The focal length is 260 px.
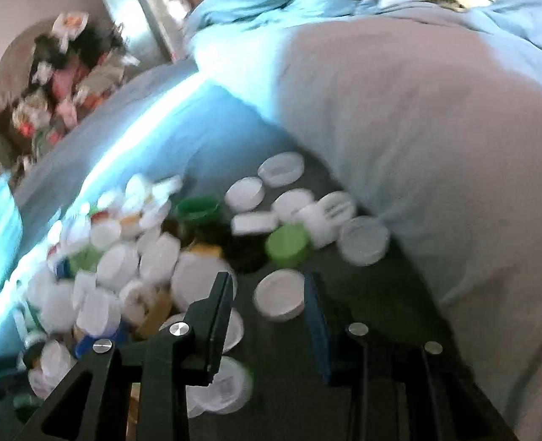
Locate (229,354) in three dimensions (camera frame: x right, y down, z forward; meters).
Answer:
(-0.025, 0.083, 0.145)

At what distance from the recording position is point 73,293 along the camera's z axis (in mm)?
164

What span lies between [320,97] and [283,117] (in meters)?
0.080

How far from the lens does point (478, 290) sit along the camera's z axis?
83 millimetres

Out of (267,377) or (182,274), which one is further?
(182,274)

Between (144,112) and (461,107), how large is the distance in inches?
25.22

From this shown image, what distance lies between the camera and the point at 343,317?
0.083 metres

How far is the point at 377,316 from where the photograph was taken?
13.8 centimetres

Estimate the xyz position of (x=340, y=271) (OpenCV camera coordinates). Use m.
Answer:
(0.046, 0.034, 0.166)

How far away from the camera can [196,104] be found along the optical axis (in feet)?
1.496

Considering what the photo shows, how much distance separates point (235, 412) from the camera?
4.64 inches

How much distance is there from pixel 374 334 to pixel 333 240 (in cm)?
10.9

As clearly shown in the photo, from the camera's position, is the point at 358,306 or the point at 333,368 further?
the point at 358,306

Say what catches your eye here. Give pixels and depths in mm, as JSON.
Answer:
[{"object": "white lid", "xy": [279, 300], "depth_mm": 155}, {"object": "pale duvet", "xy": [454, 161], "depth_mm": 100}]

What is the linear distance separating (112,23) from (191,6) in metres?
0.906

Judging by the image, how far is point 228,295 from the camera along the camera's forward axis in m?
0.103

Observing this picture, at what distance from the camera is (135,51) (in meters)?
1.663

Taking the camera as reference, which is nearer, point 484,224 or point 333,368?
point 333,368
